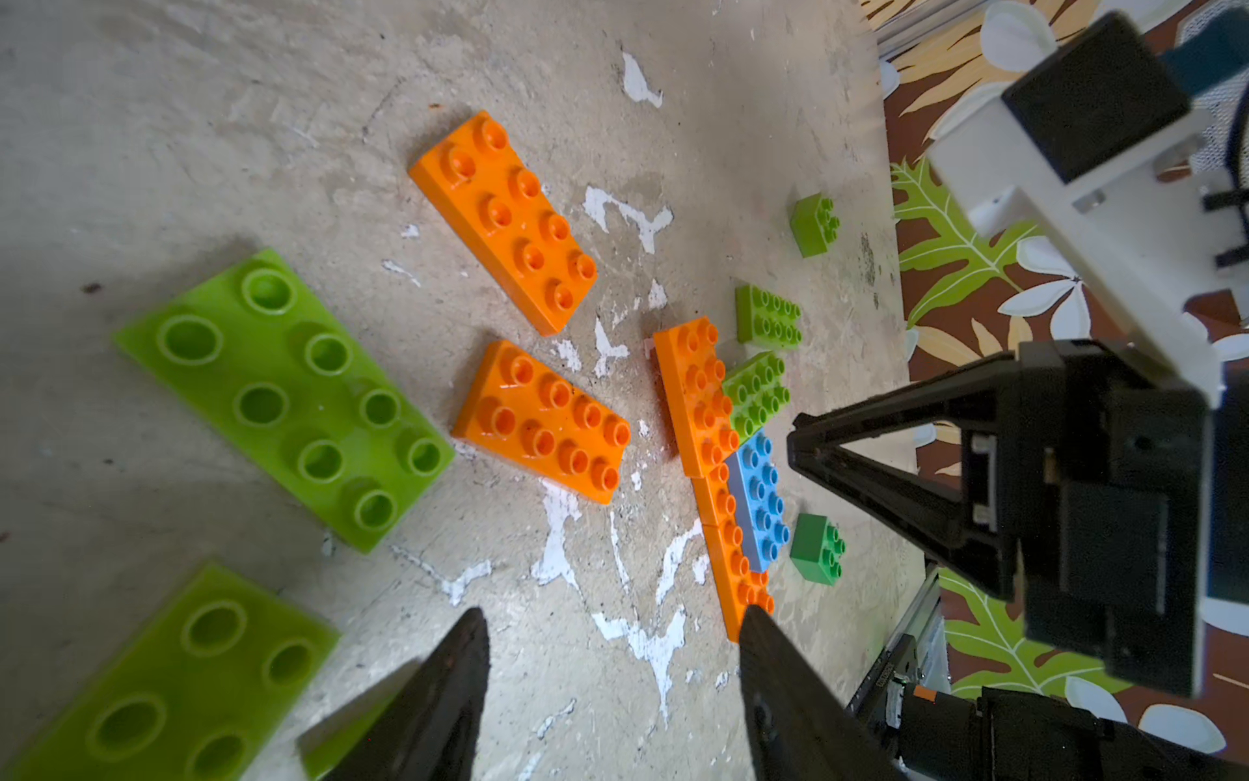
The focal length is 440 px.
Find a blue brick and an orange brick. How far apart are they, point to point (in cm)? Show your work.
Blue brick: at (752, 473), depth ≈ 22.6 cm
Orange brick: at (475, 180), depth ≈ 13.4 cm
Offset in the image plane ≈ 15.2 cm
Depth offset = 22.6 - 13.4 = 9.2 cm
Straight-line distance = sqrt(offset in the image plane^2 + depth offset^2) = sqrt(15.2^2 + 9.2^2) = 17.8 cm
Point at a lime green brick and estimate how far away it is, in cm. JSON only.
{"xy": [244, 345], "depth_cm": 9.1}
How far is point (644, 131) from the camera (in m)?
0.213
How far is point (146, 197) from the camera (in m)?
0.090
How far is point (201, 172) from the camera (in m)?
0.096
